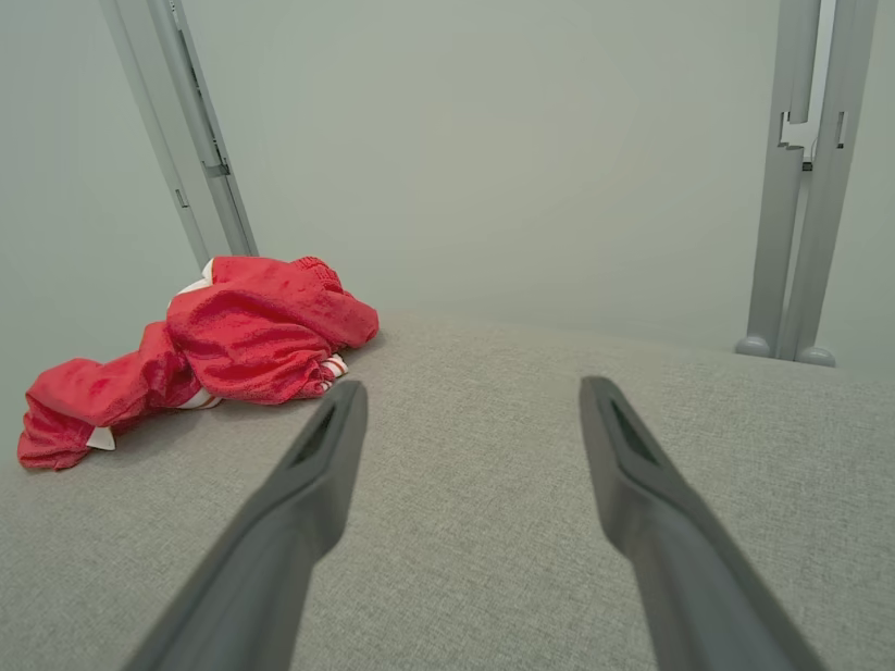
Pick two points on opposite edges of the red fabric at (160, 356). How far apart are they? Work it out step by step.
Actual size: about 26.1 cm
Edges: (26, 395), (357, 300)
Size in pixels = sqrt((357 - 26)^2 + (395 - 300)^2) = 344 px
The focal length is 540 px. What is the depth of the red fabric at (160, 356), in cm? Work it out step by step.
Distance = focal length * actual size / size in pixels = 540 * 26.1 / 344 = 41.0 cm
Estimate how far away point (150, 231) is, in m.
1.034
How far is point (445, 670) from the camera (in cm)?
21.4
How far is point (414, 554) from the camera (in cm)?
26.7
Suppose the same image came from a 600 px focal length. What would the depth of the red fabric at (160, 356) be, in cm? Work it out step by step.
Distance = focal length * actual size / size in pixels = 600 * 26.1 / 344 = 45.5 cm
